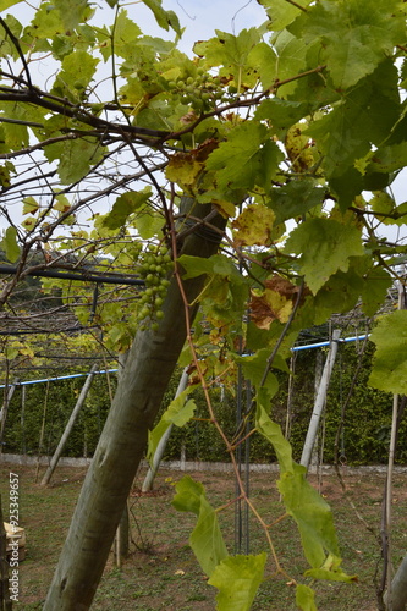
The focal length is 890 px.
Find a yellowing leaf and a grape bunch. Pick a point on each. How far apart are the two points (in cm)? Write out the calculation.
Yellowing leaf: at (324, 248), depth ≈ 148.7 cm
Grape bunch: at (153, 285), depth ≈ 168.1 cm
Gap in the image plane ≈ 30.3 cm
Depth gap = 168.1 − 148.7 = 19.4 cm
Total distance = √(gap in the image plane² + depth gap²) = √(30.3² + 19.4²) = 36.0 cm
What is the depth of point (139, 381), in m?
1.894
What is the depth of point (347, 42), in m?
1.170
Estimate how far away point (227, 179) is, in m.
1.453
